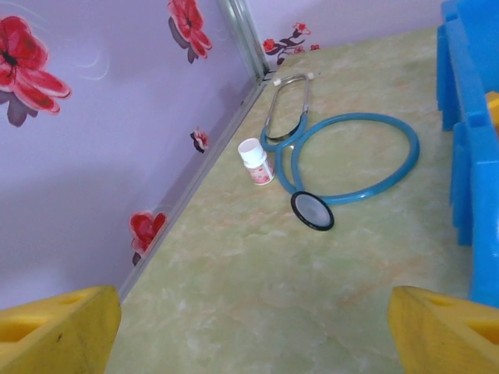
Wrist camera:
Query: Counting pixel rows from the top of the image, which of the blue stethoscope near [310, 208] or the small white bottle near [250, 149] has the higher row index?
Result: The blue stethoscope.
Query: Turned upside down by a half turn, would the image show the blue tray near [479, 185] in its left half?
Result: Yes.
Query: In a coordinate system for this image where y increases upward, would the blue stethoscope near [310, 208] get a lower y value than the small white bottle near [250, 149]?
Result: Yes.
